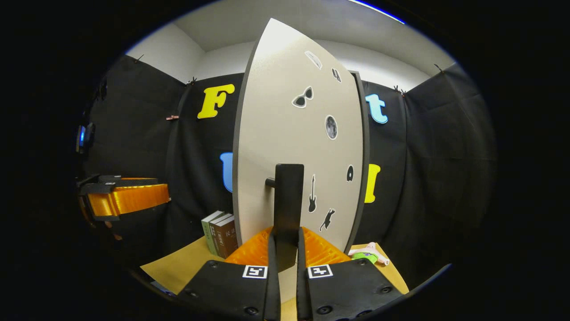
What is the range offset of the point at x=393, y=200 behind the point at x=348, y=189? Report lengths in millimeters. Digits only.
553
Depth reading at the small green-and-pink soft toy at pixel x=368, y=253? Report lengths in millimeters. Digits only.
510
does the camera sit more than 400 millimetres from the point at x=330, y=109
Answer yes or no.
No.
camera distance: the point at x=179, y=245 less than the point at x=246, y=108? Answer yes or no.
No.
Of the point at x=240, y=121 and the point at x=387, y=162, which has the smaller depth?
point at x=240, y=121
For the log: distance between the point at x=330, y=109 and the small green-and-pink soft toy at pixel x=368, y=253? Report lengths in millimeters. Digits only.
769
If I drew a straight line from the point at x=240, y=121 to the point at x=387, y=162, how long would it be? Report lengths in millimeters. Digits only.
1083
